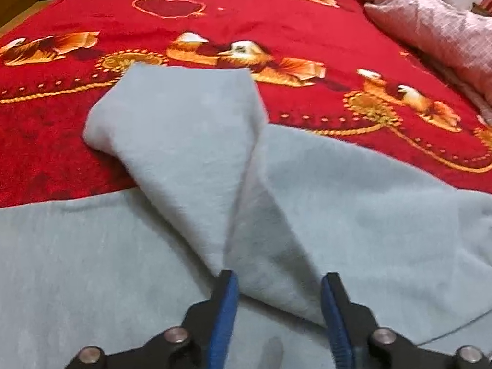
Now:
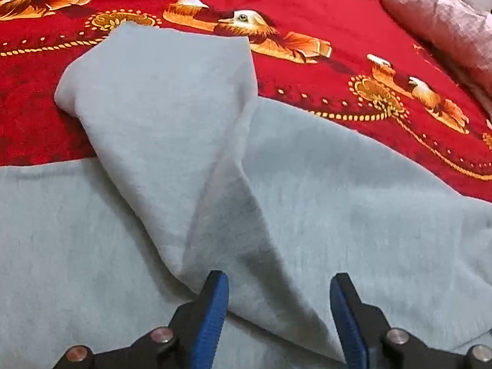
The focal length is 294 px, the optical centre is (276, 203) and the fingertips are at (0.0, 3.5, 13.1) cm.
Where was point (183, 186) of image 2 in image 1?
[217, 203]
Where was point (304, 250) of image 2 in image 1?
[322, 250]
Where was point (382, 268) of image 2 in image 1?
[391, 260]
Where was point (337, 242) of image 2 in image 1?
[350, 241]
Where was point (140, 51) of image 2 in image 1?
[158, 90]
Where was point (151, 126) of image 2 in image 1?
[182, 156]
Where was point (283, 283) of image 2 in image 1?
[310, 274]
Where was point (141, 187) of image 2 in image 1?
[182, 207]
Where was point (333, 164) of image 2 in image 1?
[339, 176]
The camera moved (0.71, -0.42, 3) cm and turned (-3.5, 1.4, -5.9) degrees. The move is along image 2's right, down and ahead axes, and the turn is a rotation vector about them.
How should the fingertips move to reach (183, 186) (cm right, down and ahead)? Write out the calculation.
Same point in image 1: (217, 203)
Lens distortion: too large to triangulate
Depth ≈ 14.4 cm
Right of the camera ≈ -4.7 cm
Down from the camera ≈ -0.9 cm
From the fingertips = (right, down, depth) − fingertips = (-4.7, -0.9, 14.4) − (0.0, 3.5, 13.1) = (-4.7, -4.4, 1.3) cm
Would closing now pinch that exact spot? no
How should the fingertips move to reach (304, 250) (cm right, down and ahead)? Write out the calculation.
Same point in image 1: (322, 250)
Lens distortion: small
With the camera's turn undone = (322, 250) rotated by (3.5, -1.4, 5.9) degrees = (310, 236)
Shift in y = 236 − 250 = -14 px
Pixels from centre = 236 − 203 = 33 px
Depth = (focal length × move down − pixels from centre × move ahead) ÷ shift = (294 × (-0.42) − 33 × 3) ÷ (-14) = (-123.48 − 99) ÷ (-14) = -222.48 ÷ (-14) = 15.9 cm
Right of the camera = (x − centre x) × depth ÷ focal length = (304 − 276) × 15.9 ÷ 294 = 1.5 cm
Down from the camera = (y − centre y) × depth ÷ focal length = (250 − 203) × 15.9 ÷ 294 = 2.5 cm
From the fingertips = (right, down, depth) − fingertips = (1.5, 2.5, 15.9) − (0.0, 3.5, 13.1) = (1.5, -1.0, 2.8) cm
Would closing now pinch that exact spot? no
